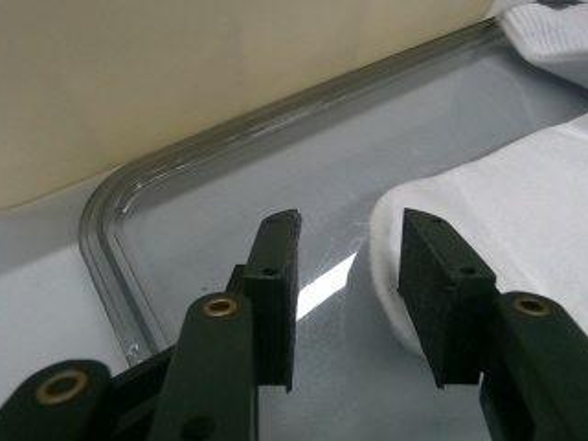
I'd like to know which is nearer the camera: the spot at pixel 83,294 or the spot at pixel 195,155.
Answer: The spot at pixel 83,294, by the look of it.
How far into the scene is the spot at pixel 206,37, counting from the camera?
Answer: The depth is 13 cm.
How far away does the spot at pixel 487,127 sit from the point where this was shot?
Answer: The camera is 17 cm from the spot at pixel 487,127.
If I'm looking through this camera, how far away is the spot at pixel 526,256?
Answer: Looks like 11 cm.
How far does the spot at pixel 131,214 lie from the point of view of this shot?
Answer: Estimated at 14 cm.
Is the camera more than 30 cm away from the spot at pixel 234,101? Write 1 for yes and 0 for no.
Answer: 0
